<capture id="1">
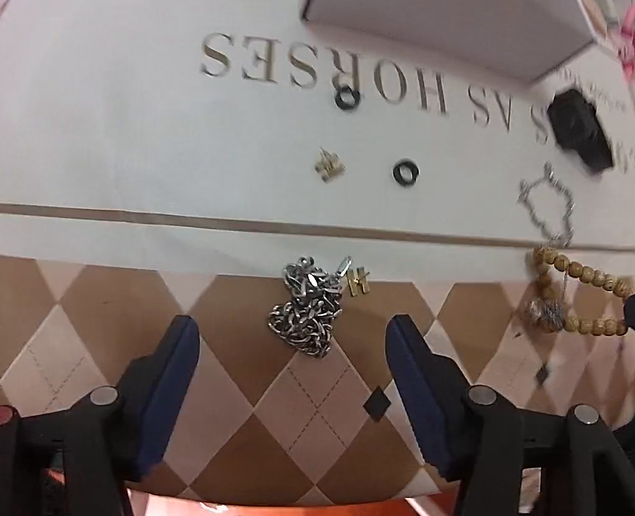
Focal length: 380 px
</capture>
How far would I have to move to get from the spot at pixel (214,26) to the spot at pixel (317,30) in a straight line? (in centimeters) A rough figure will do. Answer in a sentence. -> distance from the spot at pixel (214,26) to the spot at pixel (317,30) is roughly 6 centimeters
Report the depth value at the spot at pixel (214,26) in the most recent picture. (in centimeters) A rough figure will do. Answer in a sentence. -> Seen from the camera, the spot at pixel (214,26) in the most recent picture lies at a depth of 17 centimeters.
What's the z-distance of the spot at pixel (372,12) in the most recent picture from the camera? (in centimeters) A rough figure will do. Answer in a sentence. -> Seen from the camera, the spot at pixel (372,12) in the most recent picture lies at a depth of 17 centimeters.
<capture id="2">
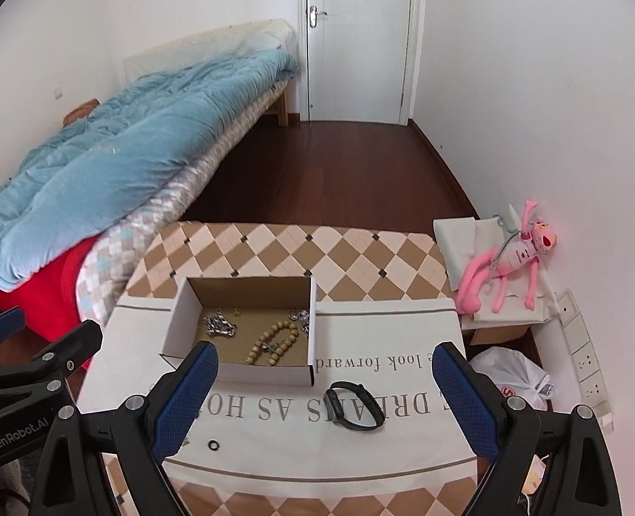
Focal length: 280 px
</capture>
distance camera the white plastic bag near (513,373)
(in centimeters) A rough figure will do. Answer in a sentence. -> The white plastic bag near (513,373) sits 58 centimeters from the camera.
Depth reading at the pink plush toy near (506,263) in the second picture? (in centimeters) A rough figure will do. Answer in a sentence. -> The distance between the lens and the pink plush toy near (506,263) in the second picture is 72 centimeters.
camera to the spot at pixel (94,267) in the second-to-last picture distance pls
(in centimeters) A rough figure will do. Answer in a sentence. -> The distance between the lens and the spot at pixel (94,267) in the second-to-last picture is 15 centimeters.
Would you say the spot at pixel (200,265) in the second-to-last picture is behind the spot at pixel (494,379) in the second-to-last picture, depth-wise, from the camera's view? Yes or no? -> No
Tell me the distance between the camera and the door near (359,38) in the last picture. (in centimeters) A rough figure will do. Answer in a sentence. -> Seen from the camera, the door near (359,38) in the last picture lies at a depth of 167 centimeters.
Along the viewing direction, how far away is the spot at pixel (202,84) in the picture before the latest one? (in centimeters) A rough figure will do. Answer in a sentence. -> The estimated depth of the spot at pixel (202,84) in the picture before the latest one from the camera is 17 centimeters.
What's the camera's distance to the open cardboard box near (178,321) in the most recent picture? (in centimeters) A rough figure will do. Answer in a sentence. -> The distance between the lens and the open cardboard box near (178,321) in the most recent picture is 32 centimeters.
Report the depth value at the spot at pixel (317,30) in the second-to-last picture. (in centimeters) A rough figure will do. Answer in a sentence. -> Seen from the camera, the spot at pixel (317,30) in the second-to-last picture lies at a depth of 19 centimeters.
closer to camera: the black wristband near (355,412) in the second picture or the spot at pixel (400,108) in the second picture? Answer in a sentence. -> Measured from the camera, the closer of the black wristband near (355,412) in the second picture and the spot at pixel (400,108) in the second picture is the black wristband near (355,412) in the second picture.
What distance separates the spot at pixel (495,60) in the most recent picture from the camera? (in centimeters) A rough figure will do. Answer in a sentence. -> The camera depth at the spot at pixel (495,60) in the most recent picture is 78 centimeters.
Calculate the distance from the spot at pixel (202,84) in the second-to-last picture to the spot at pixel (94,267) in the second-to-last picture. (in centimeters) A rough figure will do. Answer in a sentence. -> Measured point to point, the spot at pixel (202,84) in the second-to-last picture and the spot at pixel (94,267) in the second-to-last picture are 10 centimeters apart.
